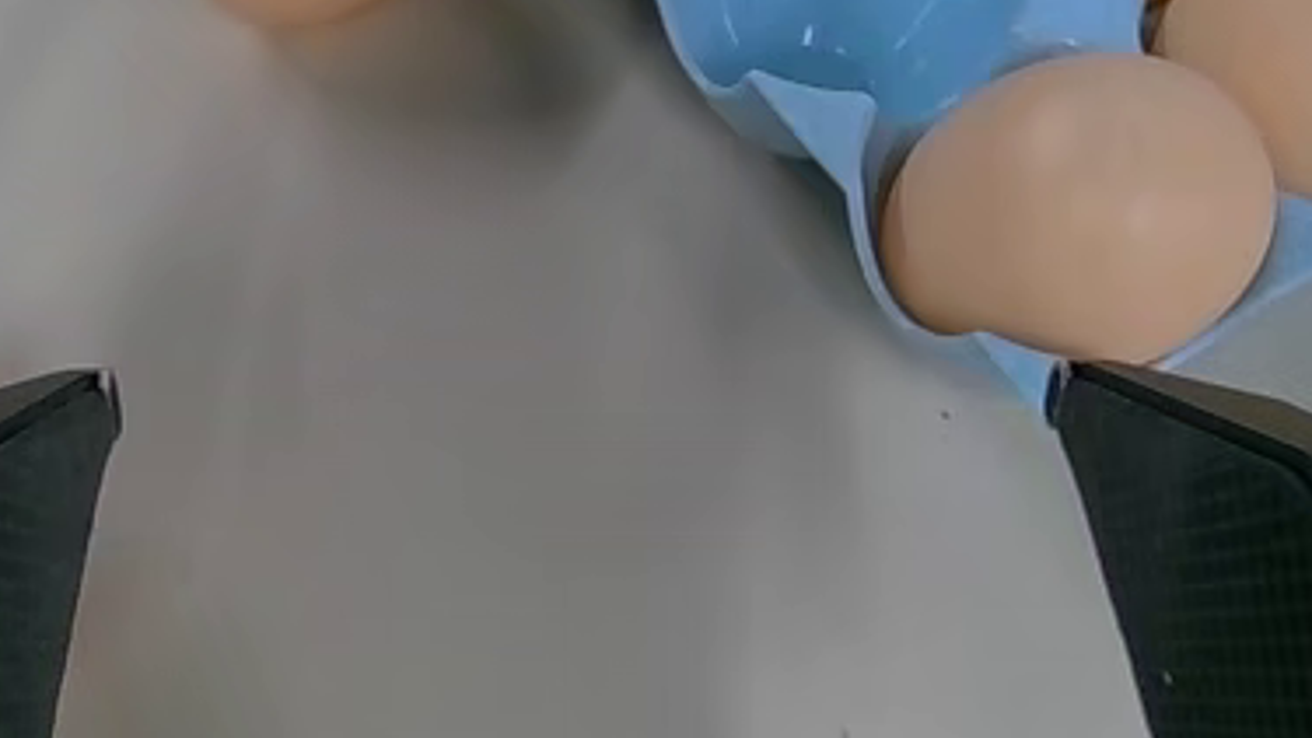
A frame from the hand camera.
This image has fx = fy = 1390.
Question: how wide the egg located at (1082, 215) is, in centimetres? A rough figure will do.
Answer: 4 cm

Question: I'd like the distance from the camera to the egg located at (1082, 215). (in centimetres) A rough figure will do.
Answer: 17 cm

